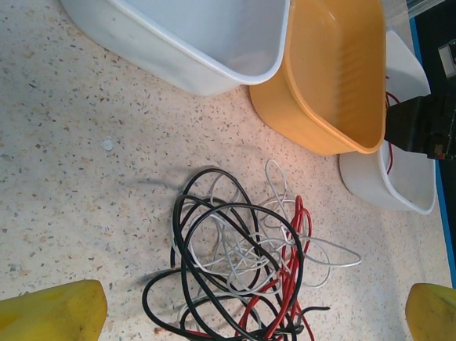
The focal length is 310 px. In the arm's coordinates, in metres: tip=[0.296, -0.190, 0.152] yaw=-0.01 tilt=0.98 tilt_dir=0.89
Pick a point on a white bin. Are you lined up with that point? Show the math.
White bin: at (209, 47)
Going straight down, the gripper lands at: (106, 277)
Offset right in the picture ≈ 0.064 m
Offset up in the picture ≈ 0.200 m
Picture right, in the arm's axes = (cos(yaw), sin(yaw)) = (cos(-0.01), sin(-0.01)) = (1.000, -0.010)
Picture up, in the arm's axes = (-sin(yaw), cos(yaw)) = (0.010, 1.000)
Move = offset right · picture right + offset up · picture up = 0.064 · (1.000, -0.010) + 0.200 · (0.010, 1.000) = (0.066, 0.199) m
Goal = tip + move = (0.296, -0.190) + (0.066, 0.199) = (0.362, 0.009) m
Length of the move = √(0.066² + 0.199²) = 0.210 m
Lined up (within 0.02 m)? 0.210 ≥ 0.02, so no
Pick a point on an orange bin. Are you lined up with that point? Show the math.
Orange bin: at (323, 101)
Going straight down, the gripper lands at: (106, 277)
Offset right in the picture ≈ 0.232 m
Offset up in the picture ≈ 0.207 m
Picture right, in the arm's axes = (cos(yaw), sin(yaw)) = (cos(-0.01), sin(-0.01)) = (1.000, -0.010)
Picture up, in the arm's axes = (-sin(yaw), cos(yaw)) = (0.010, 1.000)
Move = offset right · picture right + offset up · picture up = 0.232 · (1.000, -0.010) + 0.207 · (0.010, 1.000) = (0.234, 0.205) m
Goal = tip + move = (0.296, -0.190) + (0.234, 0.205) = (0.530, 0.015) m
Length of the move = √(0.234² + 0.205²) = 0.311 m
Lined up (within 0.02 m)? 0.311 ≥ 0.02, so no
